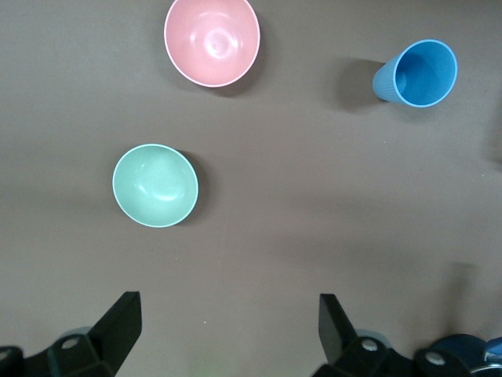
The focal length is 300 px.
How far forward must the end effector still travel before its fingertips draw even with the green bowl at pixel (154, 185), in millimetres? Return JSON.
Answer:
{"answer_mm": 371}
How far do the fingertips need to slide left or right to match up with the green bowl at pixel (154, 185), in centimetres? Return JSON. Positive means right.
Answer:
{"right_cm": -15.6}
